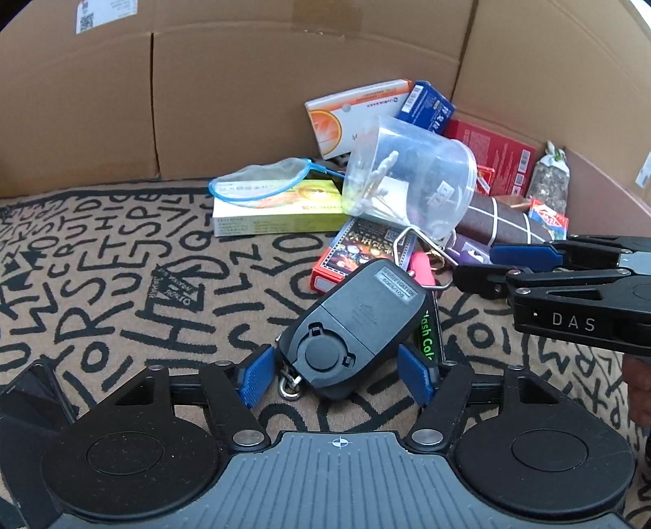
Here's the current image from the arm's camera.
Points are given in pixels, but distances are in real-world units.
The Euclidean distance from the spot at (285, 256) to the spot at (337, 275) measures 2.2 inches.
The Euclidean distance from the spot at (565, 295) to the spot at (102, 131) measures 16.6 inches.
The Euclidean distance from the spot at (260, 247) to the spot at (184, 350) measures 4.3 inches.
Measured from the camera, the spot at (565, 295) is 4.2 inches away.
